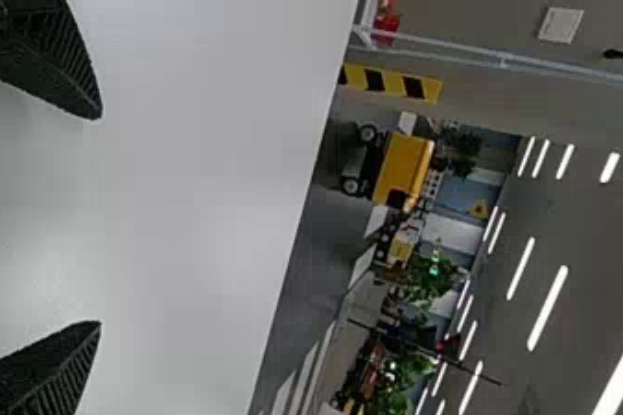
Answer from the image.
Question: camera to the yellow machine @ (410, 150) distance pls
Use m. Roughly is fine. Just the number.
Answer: 3.79

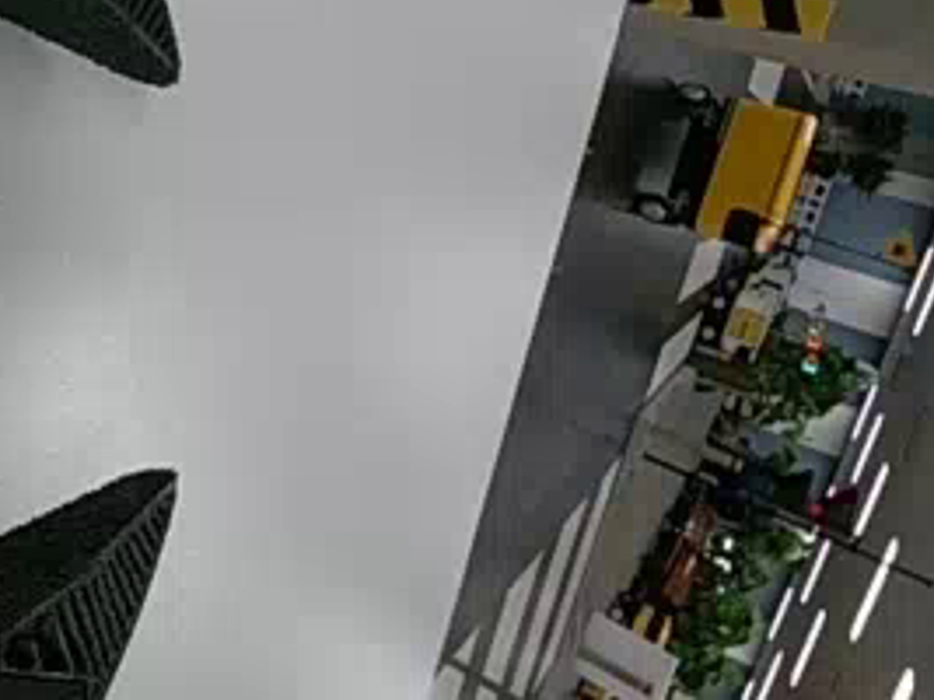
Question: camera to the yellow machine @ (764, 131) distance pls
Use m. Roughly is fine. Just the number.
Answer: 3.76

